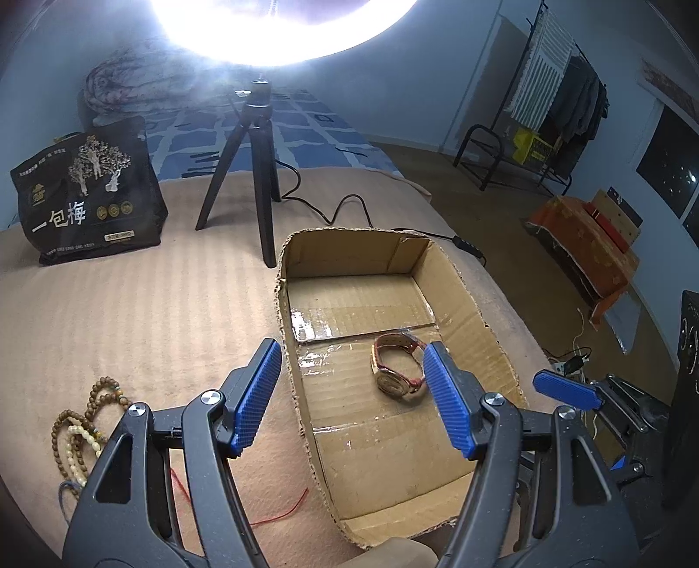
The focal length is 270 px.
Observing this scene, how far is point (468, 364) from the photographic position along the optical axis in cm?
24.3

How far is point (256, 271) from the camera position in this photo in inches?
11.45

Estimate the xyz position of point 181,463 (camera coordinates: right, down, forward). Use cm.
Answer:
(-13.1, 14.6, 13.9)

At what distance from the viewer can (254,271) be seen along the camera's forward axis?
11.47 inches

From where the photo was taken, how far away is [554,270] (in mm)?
1157

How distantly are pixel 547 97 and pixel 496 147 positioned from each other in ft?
2.05

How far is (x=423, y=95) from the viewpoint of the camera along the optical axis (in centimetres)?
149.2

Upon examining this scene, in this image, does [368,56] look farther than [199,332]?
Yes

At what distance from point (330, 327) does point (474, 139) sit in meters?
2.07

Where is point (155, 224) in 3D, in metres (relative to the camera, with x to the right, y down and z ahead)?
(-0.238, -0.062, 0.262)

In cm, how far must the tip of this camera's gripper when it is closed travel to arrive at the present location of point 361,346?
12.5

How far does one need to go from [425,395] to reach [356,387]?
0.217 ft

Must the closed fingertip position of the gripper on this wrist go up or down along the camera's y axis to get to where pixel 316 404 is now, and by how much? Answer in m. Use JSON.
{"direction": "down", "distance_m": 0.072}

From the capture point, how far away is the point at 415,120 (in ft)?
5.38

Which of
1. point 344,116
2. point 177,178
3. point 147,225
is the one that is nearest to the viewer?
point 147,225

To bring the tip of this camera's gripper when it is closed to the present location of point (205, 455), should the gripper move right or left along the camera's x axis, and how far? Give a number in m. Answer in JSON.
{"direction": "left", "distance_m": 0.036}

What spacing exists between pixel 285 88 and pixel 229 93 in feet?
1.64

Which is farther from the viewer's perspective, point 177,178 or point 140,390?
point 177,178

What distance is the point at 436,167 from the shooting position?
64.35 inches

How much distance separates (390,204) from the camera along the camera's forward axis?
1.510 ft

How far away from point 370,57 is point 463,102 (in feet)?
2.74

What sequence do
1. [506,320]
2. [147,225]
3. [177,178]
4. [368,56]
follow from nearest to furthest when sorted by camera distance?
1. [147,225]
2. [506,320]
3. [177,178]
4. [368,56]

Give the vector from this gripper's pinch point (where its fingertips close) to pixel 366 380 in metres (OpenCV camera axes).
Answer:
(0.015, 0.059, 0.098)

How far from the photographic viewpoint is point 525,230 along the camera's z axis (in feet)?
4.52

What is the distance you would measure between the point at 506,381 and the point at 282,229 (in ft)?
1.04

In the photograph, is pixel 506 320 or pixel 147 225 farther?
pixel 506 320

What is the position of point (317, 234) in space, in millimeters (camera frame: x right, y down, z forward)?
(-32, -40, 258)
